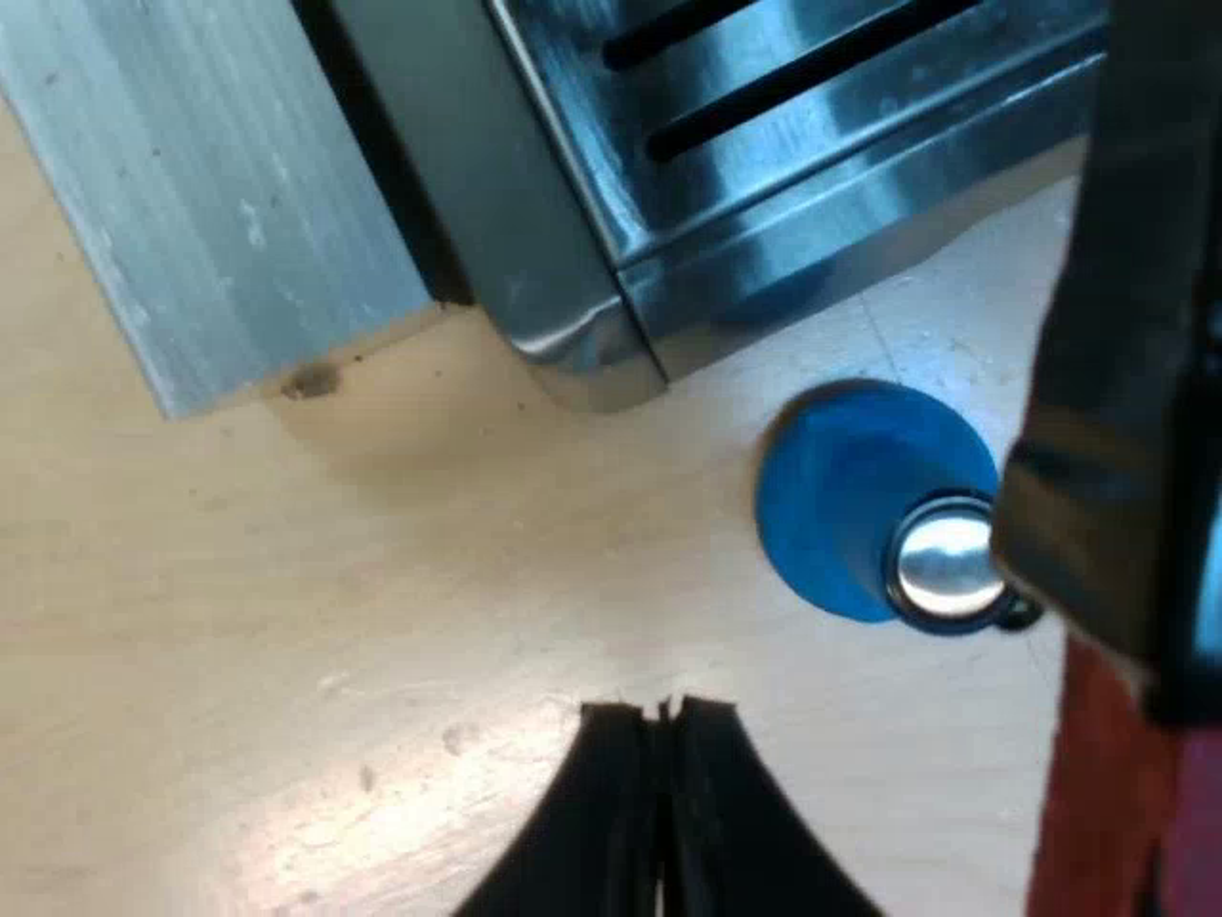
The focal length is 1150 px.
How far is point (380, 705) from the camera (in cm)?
25.4
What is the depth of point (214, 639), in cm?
25.0
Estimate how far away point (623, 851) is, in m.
0.08
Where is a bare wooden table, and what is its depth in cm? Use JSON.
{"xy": [287, 631], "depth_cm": 25.0}
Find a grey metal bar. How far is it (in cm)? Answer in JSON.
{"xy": [210, 191], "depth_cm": 18.2}
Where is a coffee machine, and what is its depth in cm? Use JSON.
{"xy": [516, 211], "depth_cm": 17.8}
